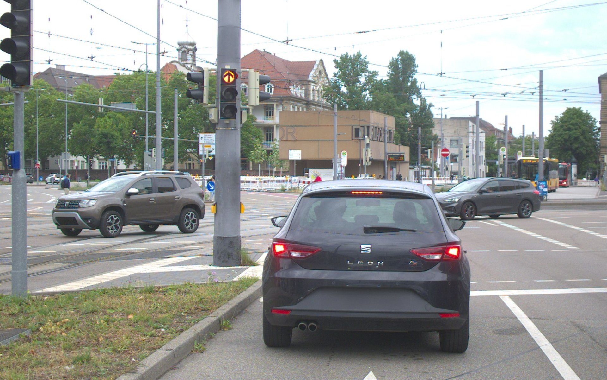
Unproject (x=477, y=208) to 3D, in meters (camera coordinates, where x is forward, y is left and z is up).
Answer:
(37.21, -6.04, -0.77)

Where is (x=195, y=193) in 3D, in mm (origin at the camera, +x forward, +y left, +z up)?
(29208, 2851, -191)

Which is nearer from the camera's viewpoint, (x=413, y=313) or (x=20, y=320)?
(x=413, y=313)

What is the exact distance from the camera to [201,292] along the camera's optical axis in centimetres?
1234

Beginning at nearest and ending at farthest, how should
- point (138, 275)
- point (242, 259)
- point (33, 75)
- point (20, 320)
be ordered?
point (20, 320) < point (33, 75) < point (138, 275) < point (242, 259)

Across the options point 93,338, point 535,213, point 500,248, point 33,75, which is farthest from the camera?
point 535,213

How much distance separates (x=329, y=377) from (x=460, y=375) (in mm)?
1013

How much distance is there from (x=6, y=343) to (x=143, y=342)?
3.68 feet

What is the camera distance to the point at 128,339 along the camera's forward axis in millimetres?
8971

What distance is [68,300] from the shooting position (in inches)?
459

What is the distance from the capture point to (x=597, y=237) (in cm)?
2804

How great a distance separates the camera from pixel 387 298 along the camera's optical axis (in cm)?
849

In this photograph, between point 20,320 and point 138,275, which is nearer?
point 20,320

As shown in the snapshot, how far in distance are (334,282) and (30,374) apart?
2464 millimetres

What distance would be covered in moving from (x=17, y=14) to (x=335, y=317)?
5296 mm

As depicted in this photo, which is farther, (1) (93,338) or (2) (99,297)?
(2) (99,297)

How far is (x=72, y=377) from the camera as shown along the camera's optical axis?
7.39 m

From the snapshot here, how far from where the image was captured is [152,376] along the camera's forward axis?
7.35 metres

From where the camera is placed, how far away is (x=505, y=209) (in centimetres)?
3791

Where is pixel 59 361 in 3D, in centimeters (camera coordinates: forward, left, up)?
(806, 180, -130)

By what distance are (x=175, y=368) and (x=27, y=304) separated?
13.4 feet

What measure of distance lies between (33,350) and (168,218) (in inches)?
789

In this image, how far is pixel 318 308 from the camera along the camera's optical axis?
8541 mm
